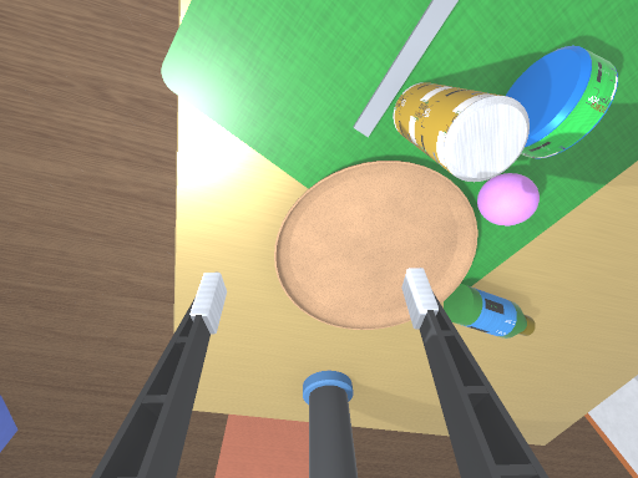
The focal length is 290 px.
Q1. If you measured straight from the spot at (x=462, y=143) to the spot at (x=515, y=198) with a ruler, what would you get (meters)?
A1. 0.156 metres.

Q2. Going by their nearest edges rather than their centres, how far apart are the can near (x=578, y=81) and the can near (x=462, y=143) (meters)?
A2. 0.046 metres.

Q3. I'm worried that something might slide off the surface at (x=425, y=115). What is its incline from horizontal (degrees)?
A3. 90 degrees.

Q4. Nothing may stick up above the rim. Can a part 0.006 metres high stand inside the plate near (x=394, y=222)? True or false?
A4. True.

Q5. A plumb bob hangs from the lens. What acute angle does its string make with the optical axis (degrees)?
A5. 31 degrees.

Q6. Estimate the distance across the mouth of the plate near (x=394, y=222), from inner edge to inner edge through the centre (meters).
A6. 0.248 metres.

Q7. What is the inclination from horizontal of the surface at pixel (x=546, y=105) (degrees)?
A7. 90 degrees.

